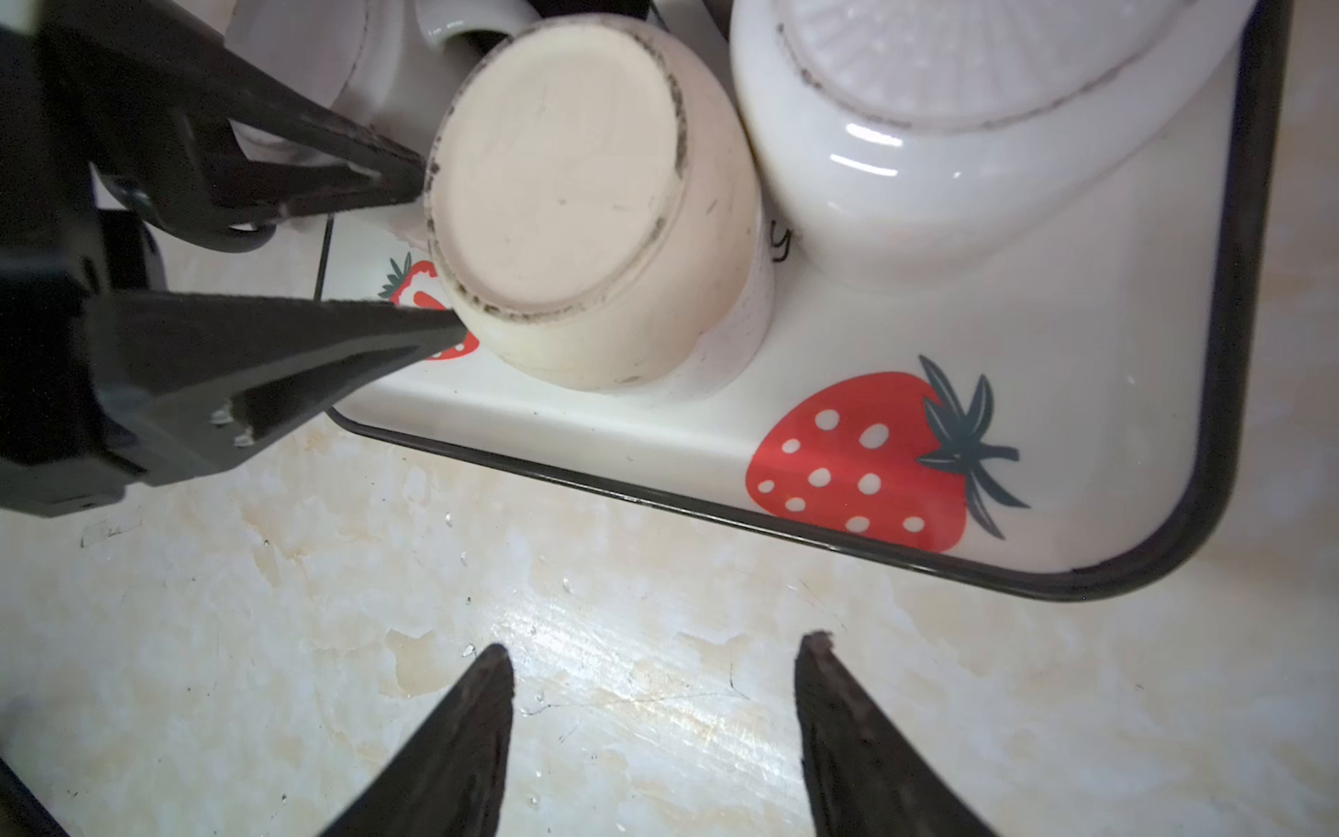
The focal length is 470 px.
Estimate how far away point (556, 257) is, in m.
0.105
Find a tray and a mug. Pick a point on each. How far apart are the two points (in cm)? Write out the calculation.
Tray: at (1085, 347), depth ≈ 14.9 cm
Mug: at (593, 199), depth ≈ 10.4 cm
Difference in the image plane ≈ 15.4 cm
Depth difference = 14.9 - 10.4 = 4.5 cm
Straight-line distance = √(difference in the image plane² + depth difference²) = √(15.4² + 4.5²) = 16.0 cm
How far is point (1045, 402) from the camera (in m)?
0.152
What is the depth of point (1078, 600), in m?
0.135
